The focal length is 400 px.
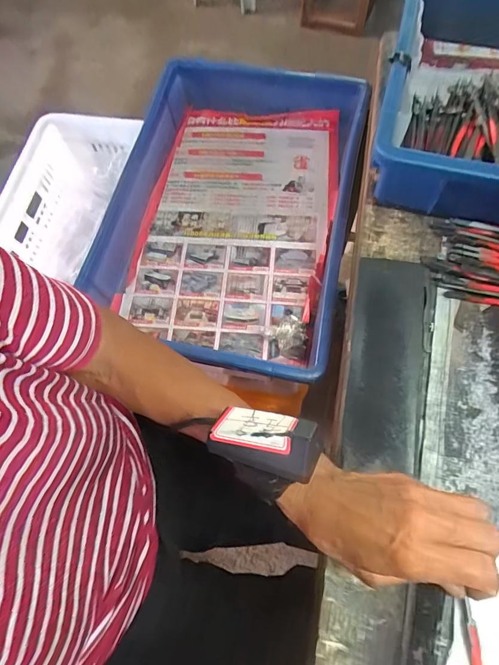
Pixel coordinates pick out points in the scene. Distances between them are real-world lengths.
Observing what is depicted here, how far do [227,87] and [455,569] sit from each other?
24.03 inches

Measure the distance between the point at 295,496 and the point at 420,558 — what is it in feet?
0.259

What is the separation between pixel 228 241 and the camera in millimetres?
519

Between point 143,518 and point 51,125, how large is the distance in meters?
0.591

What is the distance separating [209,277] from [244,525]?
29.8 cm

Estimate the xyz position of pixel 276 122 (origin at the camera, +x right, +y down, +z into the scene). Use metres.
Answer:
(0.040, -0.312, 0.587)

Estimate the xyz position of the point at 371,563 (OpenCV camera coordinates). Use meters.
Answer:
(0.070, 0.132, 0.226)

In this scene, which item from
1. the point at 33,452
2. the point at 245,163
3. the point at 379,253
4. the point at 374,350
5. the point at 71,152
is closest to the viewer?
the point at 33,452

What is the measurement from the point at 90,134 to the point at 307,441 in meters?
0.627

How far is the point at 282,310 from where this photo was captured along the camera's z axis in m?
0.479

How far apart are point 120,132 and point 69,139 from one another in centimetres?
9.2

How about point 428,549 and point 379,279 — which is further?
point 379,279

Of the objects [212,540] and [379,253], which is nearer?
[379,253]

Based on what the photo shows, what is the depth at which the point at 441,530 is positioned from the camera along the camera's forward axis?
0.733 feet

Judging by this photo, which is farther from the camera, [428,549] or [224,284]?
[224,284]

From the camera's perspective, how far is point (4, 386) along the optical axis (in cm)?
25.2

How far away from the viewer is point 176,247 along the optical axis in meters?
0.518

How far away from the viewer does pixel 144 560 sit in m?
0.351

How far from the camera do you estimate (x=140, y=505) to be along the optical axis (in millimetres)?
350

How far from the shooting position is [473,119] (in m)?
0.358

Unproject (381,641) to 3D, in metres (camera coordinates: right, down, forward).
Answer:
(0.091, 0.214, 0.274)

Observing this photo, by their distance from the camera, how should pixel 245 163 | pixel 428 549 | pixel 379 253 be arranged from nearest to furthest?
pixel 428 549 < pixel 379 253 < pixel 245 163

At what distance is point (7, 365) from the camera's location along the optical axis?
9.78 inches
